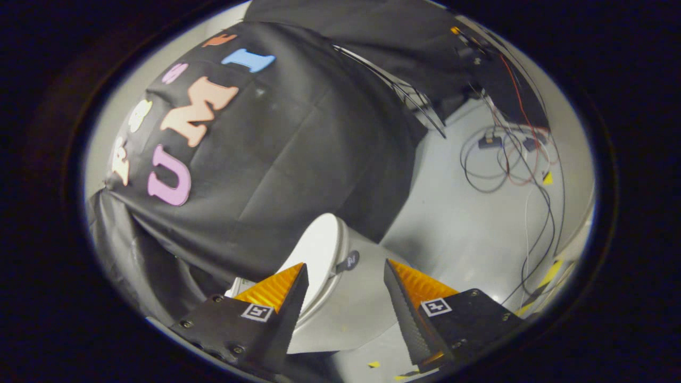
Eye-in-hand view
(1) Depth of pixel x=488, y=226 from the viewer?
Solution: Approximately 40.5 centimeters
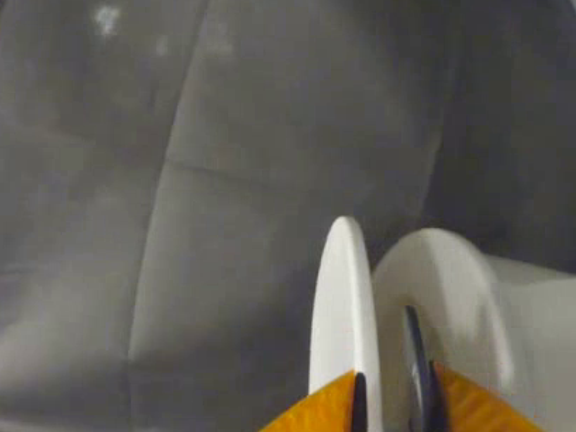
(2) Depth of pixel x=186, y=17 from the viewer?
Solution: Approximately 61.7 centimeters
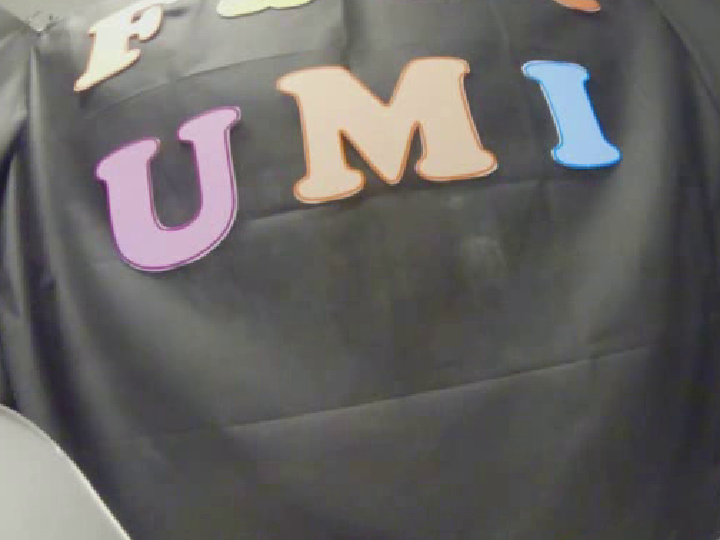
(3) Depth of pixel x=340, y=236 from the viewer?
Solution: Approximately 82.9 centimeters
